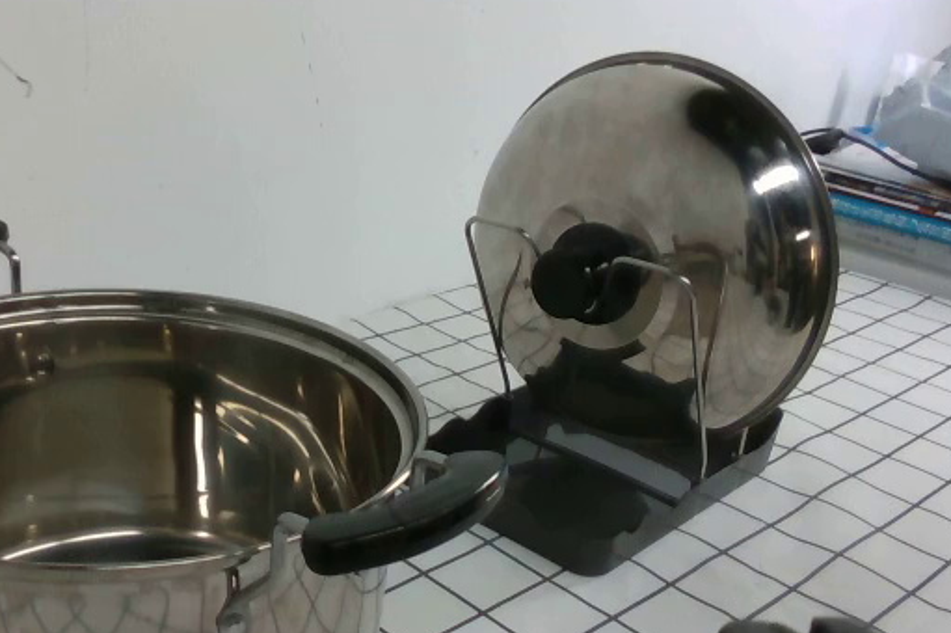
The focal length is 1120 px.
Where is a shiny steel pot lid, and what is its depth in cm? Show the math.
Pixel: (652, 157)
Opposite edges: (646, 52), (663, 432)
Apparent span = sqrt((663 - 646)^2 + (432 - 52)^2) = 380 px
Physical span ≈ 19.2 cm
Distance = focal length * physical span / apparent span = 1120 * 19.2 / 380 = 56.6 cm
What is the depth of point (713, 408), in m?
0.57
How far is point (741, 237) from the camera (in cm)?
52.8
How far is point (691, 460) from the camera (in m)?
0.61
